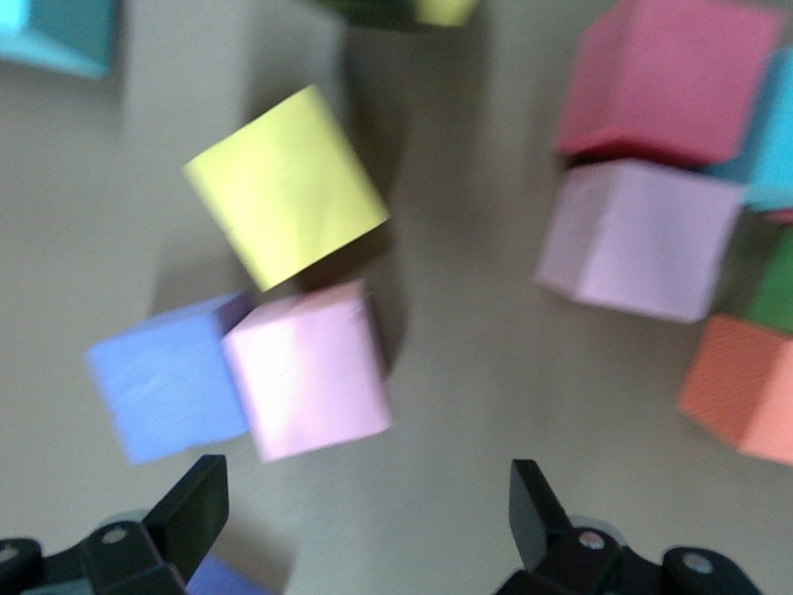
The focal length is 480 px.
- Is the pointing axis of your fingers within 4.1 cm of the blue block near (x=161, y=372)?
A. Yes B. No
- B
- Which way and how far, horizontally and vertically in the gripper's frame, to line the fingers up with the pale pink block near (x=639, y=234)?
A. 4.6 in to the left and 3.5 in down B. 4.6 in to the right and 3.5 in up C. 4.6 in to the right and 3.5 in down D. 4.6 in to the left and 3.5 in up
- B
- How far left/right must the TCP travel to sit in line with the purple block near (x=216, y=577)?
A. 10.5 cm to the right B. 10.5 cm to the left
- B
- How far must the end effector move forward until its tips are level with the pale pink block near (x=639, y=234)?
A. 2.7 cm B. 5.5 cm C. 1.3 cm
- B
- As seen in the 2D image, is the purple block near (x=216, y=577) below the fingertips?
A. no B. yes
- B
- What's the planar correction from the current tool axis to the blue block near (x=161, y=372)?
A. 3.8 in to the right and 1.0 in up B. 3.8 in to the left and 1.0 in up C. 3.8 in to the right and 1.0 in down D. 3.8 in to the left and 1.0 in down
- B
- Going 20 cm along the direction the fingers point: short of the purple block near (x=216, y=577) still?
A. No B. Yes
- A
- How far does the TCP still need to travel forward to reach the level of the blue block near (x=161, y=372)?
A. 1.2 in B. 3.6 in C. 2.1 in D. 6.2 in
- C
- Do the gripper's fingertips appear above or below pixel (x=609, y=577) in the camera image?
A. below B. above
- B
